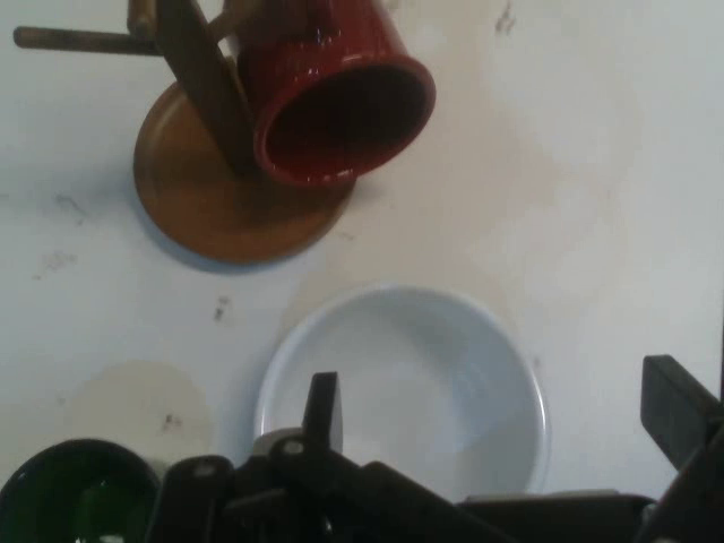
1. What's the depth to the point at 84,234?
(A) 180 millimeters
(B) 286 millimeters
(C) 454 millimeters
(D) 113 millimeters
C
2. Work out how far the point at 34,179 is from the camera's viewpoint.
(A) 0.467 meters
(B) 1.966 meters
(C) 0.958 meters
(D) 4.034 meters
A
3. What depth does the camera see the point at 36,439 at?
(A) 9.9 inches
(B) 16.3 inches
B
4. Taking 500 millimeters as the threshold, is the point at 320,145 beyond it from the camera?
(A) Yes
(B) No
B
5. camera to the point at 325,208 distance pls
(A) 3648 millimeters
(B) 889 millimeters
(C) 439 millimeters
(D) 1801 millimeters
C
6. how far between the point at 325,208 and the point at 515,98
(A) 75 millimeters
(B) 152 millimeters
B
